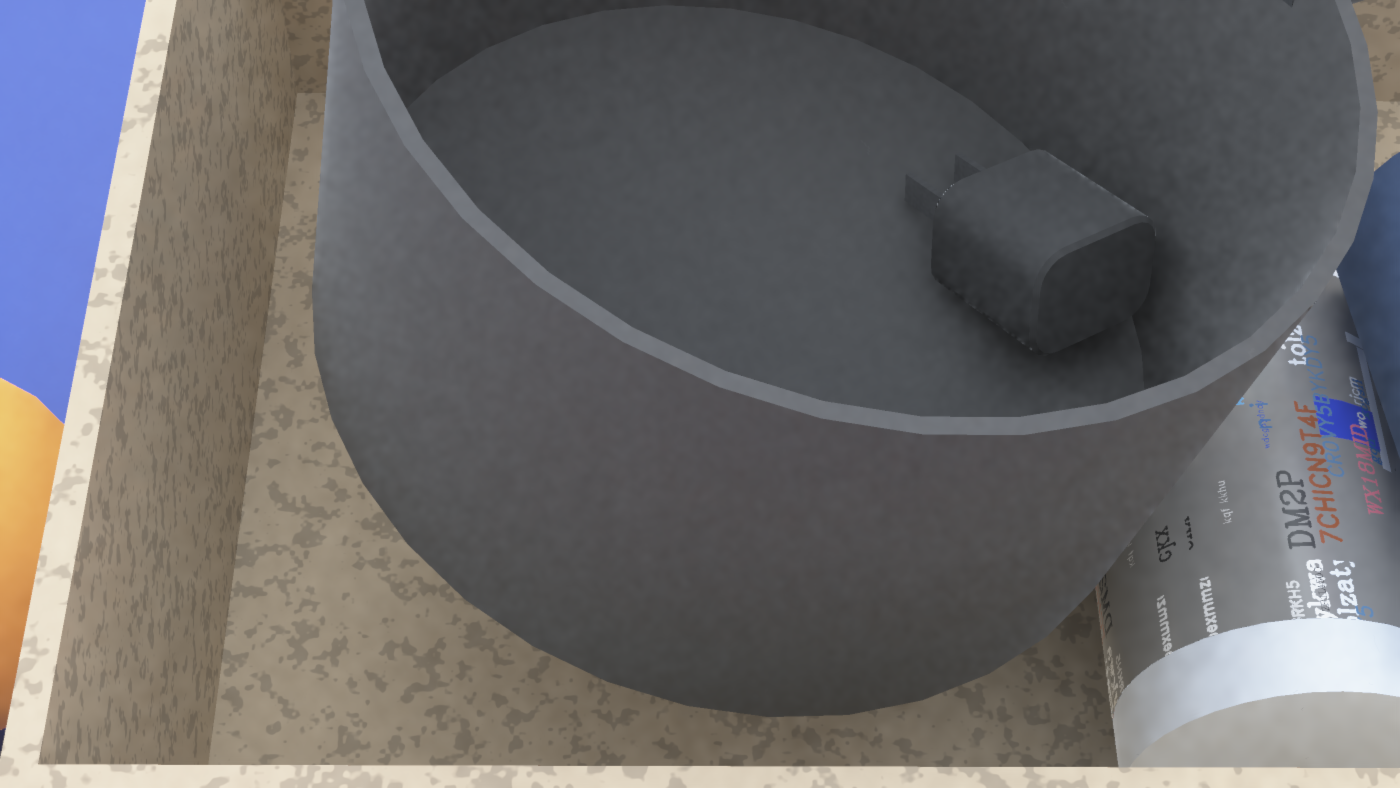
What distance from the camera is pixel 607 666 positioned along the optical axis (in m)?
0.399

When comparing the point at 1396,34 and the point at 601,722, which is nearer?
the point at 601,722

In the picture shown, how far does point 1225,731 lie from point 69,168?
0.312m

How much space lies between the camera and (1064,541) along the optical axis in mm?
374

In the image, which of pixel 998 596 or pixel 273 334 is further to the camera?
pixel 273 334

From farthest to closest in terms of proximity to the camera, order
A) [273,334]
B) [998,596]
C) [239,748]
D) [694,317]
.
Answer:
[273,334], [239,748], [694,317], [998,596]

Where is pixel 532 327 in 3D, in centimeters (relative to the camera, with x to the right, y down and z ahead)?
(-2.4, -1.0, 33.6)

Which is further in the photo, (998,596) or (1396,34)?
(1396,34)

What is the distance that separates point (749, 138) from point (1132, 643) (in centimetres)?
12.6

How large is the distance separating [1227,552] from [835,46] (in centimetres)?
13.7

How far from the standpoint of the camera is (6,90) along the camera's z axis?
588 millimetres

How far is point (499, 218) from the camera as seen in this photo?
1.473 ft

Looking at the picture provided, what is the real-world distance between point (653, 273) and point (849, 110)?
63mm

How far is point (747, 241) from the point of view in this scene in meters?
0.458

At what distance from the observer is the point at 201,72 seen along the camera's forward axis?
1.518ft

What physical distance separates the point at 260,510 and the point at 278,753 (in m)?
0.060

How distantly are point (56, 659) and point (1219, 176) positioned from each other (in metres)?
0.224

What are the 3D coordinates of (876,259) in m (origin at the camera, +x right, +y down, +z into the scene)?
(0.035, -0.026, 0.463)

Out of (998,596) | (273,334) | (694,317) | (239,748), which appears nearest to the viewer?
(998,596)

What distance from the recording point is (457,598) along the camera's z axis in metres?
0.498

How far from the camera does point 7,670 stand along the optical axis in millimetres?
442

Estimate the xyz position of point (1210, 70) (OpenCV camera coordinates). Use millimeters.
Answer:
(94, -60, 434)

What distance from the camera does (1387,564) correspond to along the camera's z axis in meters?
0.433
